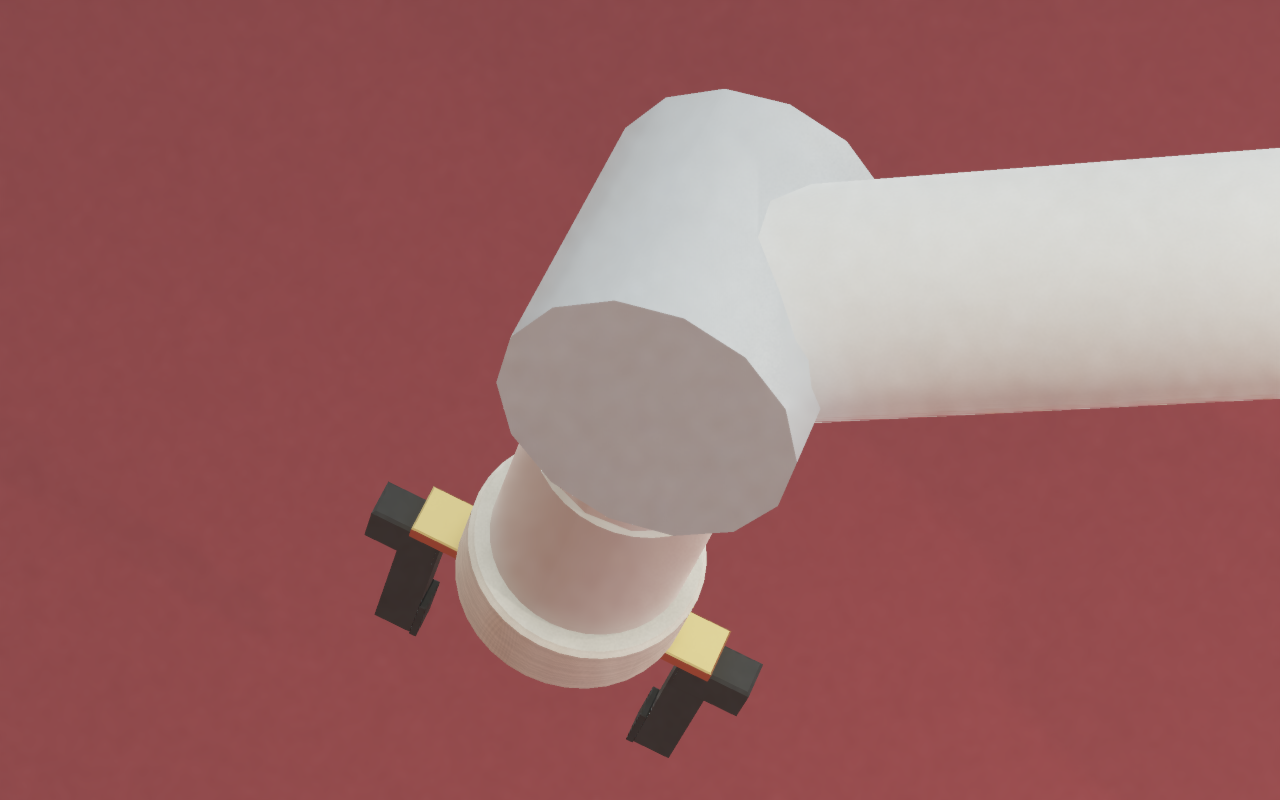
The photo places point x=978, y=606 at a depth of 118.4 cm.
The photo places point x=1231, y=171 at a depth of 75.0 cm.
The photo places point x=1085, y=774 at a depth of 112.9 cm.
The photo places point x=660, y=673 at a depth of 115.9 cm.
